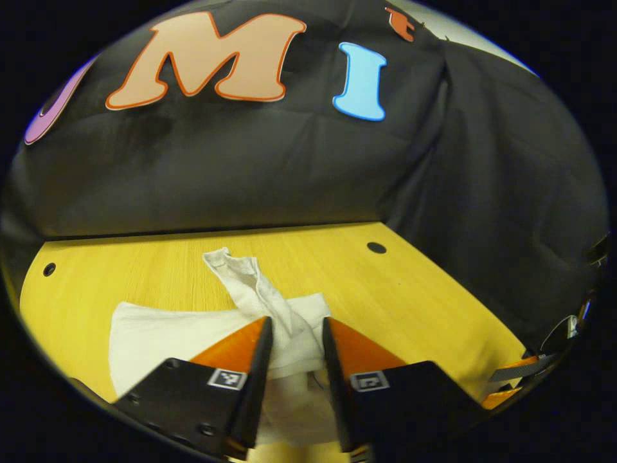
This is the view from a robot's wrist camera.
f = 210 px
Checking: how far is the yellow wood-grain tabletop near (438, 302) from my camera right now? ~34.0 cm
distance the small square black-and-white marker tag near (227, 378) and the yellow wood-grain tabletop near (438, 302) ~42.5 cm
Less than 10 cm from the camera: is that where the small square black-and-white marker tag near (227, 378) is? Yep
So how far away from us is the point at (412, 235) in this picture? ~70.0 cm
